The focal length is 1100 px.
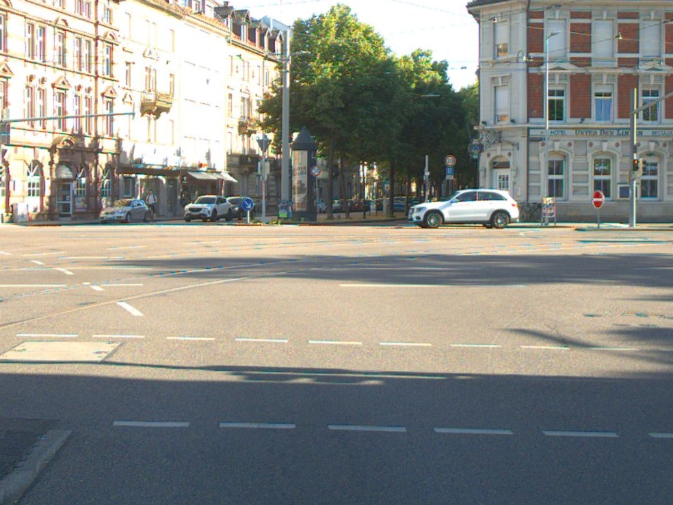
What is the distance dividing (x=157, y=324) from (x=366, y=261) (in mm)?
10385

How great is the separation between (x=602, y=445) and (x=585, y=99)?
53239 mm

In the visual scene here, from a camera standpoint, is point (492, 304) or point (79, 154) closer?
point (492, 304)

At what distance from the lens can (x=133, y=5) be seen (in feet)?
254

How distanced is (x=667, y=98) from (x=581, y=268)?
40.7m

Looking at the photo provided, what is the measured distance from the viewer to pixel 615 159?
58.4 metres

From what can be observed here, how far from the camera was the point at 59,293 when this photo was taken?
49.4ft

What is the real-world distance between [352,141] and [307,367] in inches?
2711

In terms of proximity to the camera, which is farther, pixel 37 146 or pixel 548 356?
pixel 37 146

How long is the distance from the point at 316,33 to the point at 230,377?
6077 centimetres

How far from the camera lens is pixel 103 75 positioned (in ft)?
240

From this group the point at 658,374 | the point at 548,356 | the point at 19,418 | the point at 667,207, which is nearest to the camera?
the point at 19,418

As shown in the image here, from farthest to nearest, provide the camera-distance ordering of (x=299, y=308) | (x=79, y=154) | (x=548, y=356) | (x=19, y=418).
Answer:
(x=79, y=154) > (x=299, y=308) > (x=548, y=356) > (x=19, y=418)

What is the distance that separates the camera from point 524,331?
473 inches

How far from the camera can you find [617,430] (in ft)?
23.9

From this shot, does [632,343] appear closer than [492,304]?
Yes

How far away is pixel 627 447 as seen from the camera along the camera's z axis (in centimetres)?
684

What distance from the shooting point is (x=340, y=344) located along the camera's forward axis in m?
10.6

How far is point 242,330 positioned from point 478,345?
2.37 m

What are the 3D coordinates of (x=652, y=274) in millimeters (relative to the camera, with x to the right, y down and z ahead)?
(5533, 348, 19650)

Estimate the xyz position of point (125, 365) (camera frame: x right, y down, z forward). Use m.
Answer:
(-1.70, 0.87, 8.92)

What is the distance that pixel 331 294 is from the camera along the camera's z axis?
15.3 meters

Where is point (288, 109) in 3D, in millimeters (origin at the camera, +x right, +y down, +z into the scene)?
(-2946, -8463, 68026)
